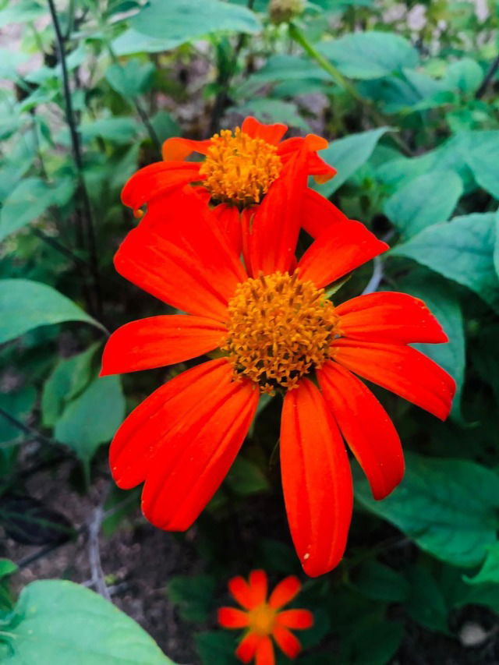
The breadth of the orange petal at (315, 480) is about 1.3 cm.
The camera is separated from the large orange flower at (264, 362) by 16.8 cm.
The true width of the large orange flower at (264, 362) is 7.1 cm.
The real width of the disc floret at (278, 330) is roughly 2.2 cm.
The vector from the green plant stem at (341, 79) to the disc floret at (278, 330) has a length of 11.7 cm.
